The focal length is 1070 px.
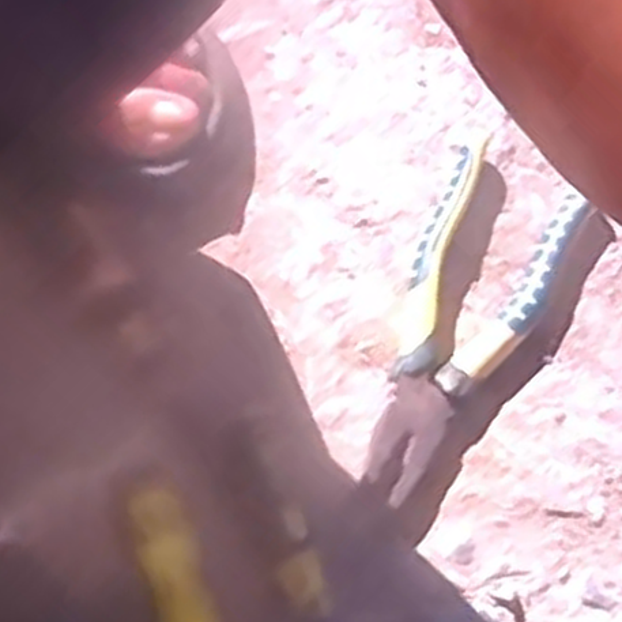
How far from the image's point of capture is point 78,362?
522 mm

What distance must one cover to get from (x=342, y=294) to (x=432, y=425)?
0.272 ft

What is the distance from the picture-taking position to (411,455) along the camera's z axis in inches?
19.64

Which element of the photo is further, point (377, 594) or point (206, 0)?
point (377, 594)

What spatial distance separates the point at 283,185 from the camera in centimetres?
55.9

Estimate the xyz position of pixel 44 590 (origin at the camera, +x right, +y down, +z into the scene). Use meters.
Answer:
(-0.121, 0.127, 0.495)

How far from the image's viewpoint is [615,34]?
252mm

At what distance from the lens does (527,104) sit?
28.5 cm

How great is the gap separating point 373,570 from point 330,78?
26.1 centimetres

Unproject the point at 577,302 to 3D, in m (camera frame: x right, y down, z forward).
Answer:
(0.137, -0.004, 0.538)

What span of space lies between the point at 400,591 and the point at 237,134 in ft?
0.82

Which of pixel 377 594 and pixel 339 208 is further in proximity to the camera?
pixel 339 208

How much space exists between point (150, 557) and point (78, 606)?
0.05 m

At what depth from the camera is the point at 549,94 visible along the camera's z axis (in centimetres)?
27.7

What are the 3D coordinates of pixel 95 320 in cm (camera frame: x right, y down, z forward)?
(-10.4, 0.5, 53.1)

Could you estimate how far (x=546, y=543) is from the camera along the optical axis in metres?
0.50

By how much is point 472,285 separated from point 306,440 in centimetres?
11.6

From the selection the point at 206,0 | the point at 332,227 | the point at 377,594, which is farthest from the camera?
the point at 332,227

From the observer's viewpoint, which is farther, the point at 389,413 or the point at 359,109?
the point at 359,109

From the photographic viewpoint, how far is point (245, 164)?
22.17 inches

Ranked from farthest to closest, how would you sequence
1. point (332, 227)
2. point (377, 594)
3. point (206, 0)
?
point (332, 227)
point (377, 594)
point (206, 0)

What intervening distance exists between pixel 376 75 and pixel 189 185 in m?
0.12

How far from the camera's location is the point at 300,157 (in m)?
0.56
